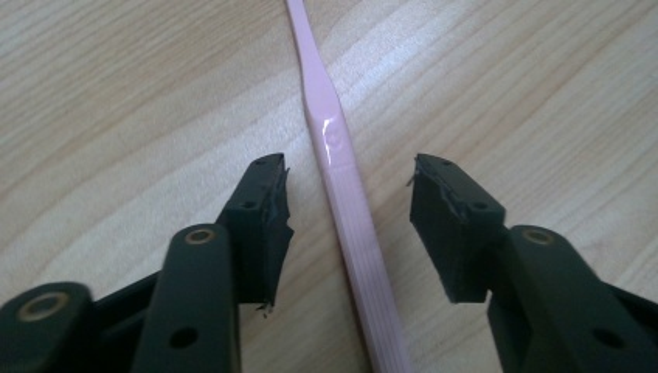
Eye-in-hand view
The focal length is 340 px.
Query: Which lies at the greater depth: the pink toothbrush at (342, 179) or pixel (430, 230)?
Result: The pink toothbrush at (342, 179)
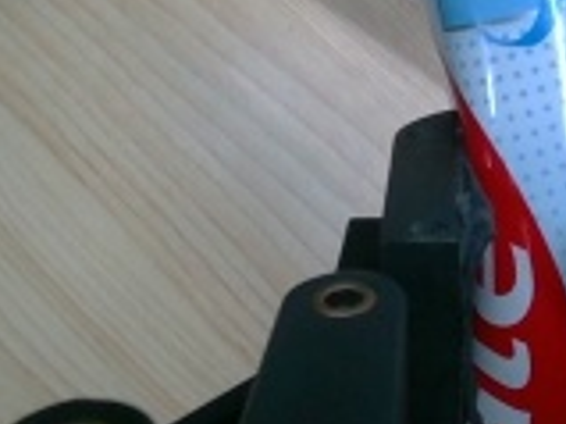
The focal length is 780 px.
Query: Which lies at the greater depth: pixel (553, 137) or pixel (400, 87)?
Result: Pixel (400, 87)
